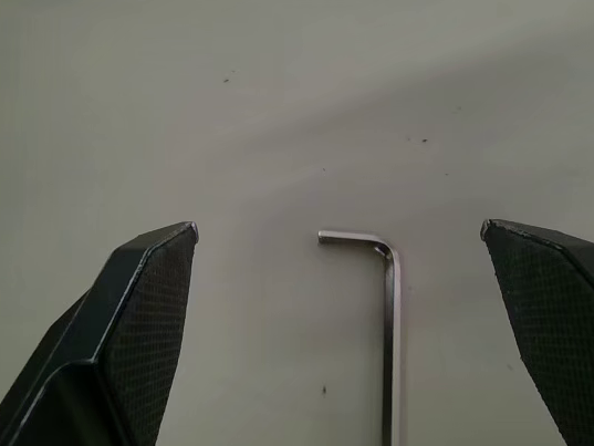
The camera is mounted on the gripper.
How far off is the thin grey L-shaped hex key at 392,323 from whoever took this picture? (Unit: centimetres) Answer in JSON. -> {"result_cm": 13.8}
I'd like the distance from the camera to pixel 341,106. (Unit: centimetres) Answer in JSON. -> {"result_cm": 16.4}
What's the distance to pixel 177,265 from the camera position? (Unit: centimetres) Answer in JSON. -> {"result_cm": 8.8}
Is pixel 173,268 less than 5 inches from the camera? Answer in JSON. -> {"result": true}
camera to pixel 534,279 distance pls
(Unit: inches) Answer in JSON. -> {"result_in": 3.3}
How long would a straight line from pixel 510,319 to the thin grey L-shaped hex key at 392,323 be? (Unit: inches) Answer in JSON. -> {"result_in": 1.9}
